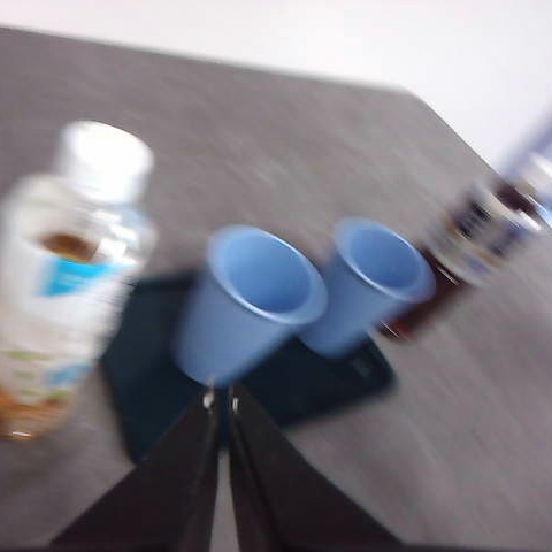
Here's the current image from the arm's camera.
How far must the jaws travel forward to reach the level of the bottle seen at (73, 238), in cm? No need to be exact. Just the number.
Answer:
11
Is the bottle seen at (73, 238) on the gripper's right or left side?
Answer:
left
